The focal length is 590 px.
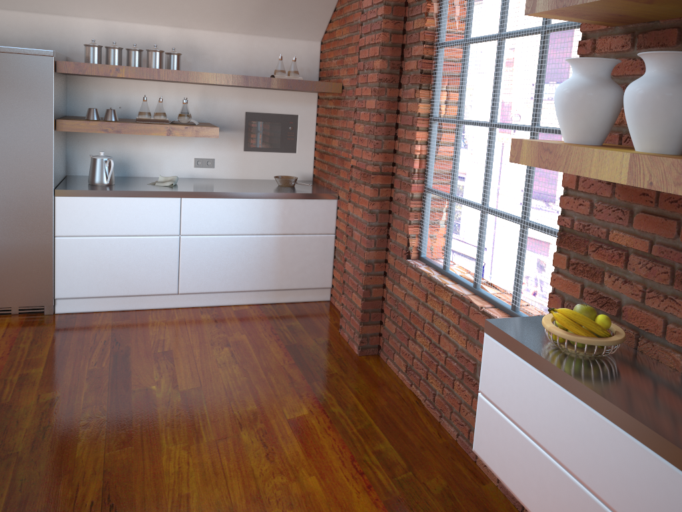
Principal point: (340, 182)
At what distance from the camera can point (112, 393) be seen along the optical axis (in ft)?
9.90

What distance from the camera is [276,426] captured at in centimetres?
281

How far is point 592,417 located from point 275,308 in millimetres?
3143

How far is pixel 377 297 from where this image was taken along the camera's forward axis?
12.0 ft

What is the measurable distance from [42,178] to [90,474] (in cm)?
212

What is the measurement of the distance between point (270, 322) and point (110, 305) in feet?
3.71

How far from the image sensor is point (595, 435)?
1.49m

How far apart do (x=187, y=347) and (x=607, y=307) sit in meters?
2.57

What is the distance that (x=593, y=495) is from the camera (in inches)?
58.9

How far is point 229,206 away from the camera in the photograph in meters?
4.27

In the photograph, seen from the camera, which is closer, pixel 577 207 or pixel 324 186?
pixel 577 207

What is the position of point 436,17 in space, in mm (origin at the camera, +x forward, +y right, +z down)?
(3209, 523, -904)

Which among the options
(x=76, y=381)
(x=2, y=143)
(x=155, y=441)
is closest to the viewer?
(x=155, y=441)

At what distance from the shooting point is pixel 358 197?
372 centimetres

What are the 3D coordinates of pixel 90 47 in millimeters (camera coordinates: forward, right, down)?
(4056, -1731, -935)

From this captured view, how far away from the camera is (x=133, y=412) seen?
2855mm

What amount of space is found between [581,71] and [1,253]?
370cm

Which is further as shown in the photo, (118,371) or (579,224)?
(118,371)

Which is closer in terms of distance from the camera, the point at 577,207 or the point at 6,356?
the point at 577,207

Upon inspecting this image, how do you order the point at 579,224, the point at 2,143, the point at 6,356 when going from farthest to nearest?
the point at 2,143
the point at 6,356
the point at 579,224

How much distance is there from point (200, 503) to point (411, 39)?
2.51 meters

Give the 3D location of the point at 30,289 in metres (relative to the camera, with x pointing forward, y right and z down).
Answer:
(3.92, -2.08, 0.72)

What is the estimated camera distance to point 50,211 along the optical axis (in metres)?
3.89
